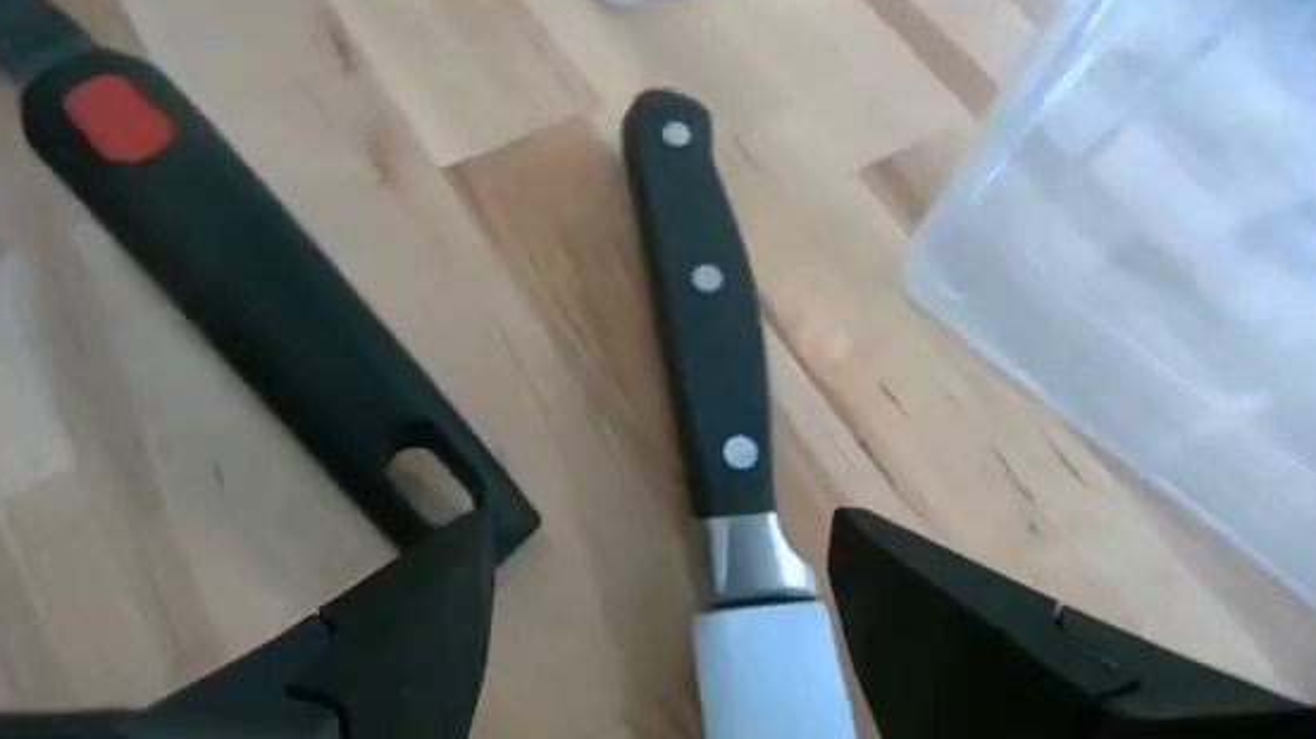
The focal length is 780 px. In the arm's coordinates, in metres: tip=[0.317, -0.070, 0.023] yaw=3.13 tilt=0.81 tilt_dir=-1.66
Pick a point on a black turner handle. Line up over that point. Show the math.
Black turner handle: pixel (244, 261)
Where the gripper would land: (637, 596)
Offset right in the image ≈ -0.073 m
Offset up in the image ≈ 0.051 m
Image right, in the arm's axes = (cos(yaw), sin(yaw)) = (cos(3.13), sin(3.13)) = (-1.000, 0.012)
Image up, in the arm's axes = (-sin(yaw), cos(yaw)) = (-0.012, -1.000)
Move = offset right × image right + offset up × image up = -0.073 × (-1.000, 0.012) + 0.051 × (-0.012, -1.000) = (0.072, -0.052) m
Target = tip + move = (0.317, -0.070) + (0.072, -0.052) = (0.389, -0.122) m
Length of the move = √(0.072² + (-0.052)²) = 0.089 m
Lined up to begin with (within 0.02 m)? 0.089 ≥ 0.02, so no
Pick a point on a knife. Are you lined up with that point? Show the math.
Knife: pixel (718, 430)
Where the gripper would land: (637, 596)
Offset right in the image ≈ 0.014 m
Offset up in the image ≈ 0.027 m
Image right, in the arm's axes = (cos(yaw), sin(yaw)) = (cos(3.13), sin(3.13)) = (-1.000, 0.012)
Image up, in the arm's axes = (-sin(yaw), cos(yaw)) = (-0.012, -1.000)
Move = offset right × image right + offset up × image up = 0.014 × (-1.000, 0.012) + 0.027 × (-0.012, -1.000) = (-0.014, -0.027) m
Target = tip + move = (0.317, -0.070) + (-0.014, -0.027) = (0.303, -0.097) m
Length of the move = √((-0.014)² + (-0.027)²) = 0.030 m
Lined up (within 0.02 m)? 0.030 ≥ 0.02, so no
